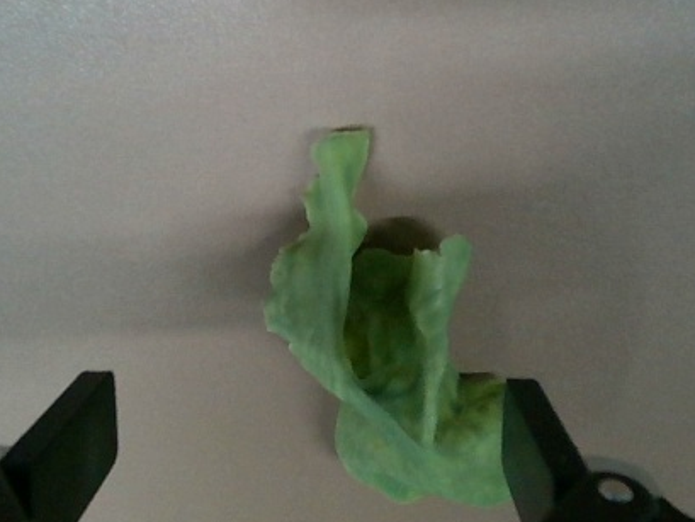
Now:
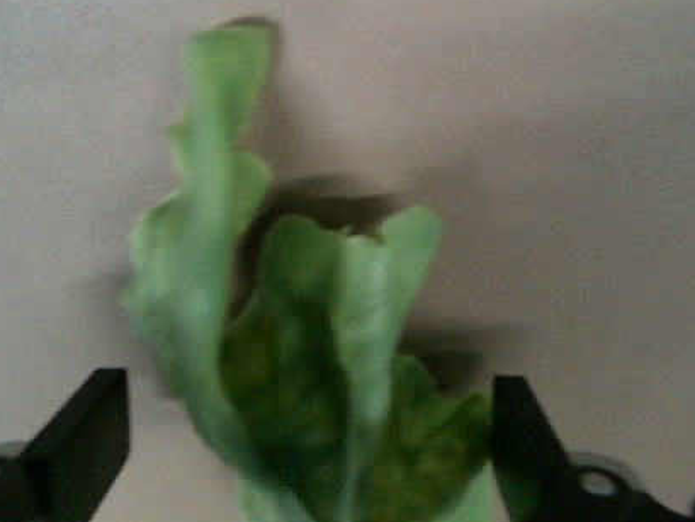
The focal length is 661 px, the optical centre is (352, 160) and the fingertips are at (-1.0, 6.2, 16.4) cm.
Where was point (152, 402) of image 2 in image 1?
[251, 360]
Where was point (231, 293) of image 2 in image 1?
[348, 296]
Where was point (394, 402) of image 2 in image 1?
[448, 367]
